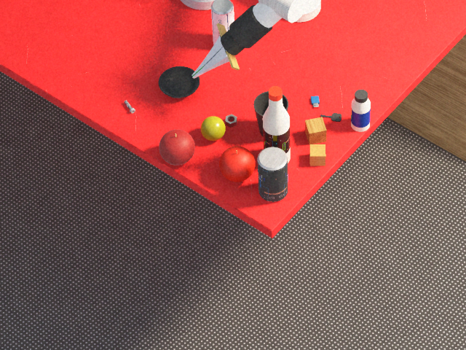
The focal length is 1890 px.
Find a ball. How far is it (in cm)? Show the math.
Position in the image: (212, 128)
Edge pixels: (201, 128), (225, 128)
Apparent size = 225 - 201 = 24 px
True size ~ 5.5 cm
Distance = focal length * true size / apparent size = 1890 * 5.5 / 24 = 433.1 cm
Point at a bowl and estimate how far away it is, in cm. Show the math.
Position in the image: (178, 82)
Edge pixels: (159, 82), (199, 82)
Apparent size = 199 - 159 = 40 px
True size ~ 9.6 cm
Distance = focal length * true size / apparent size = 1890 * 9.6 / 40 = 453.6 cm
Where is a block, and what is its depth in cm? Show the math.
Position in the image: (317, 154)
Edge pixels: (317, 144), (317, 165)
Apparent size = 165 - 144 = 21 px
True size ~ 4.6 cm
Distance = focal length * true size / apparent size = 1890 * 4.6 / 21 = 414.0 cm
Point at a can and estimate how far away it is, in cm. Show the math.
Position in the image: (272, 174)
Edge pixels: (258, 175), (287, 174)
Apparent size = sqrt((287 - 258)**2 + (175 - 174)**2) = 29 px
True size ~ 6.4 cm
Distance = focal length * true size / apparent size = 1890 * 6.4 / 29 = 417.1 cm
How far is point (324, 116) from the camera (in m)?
4.366
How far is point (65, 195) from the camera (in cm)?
524.3
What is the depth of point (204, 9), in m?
4.582
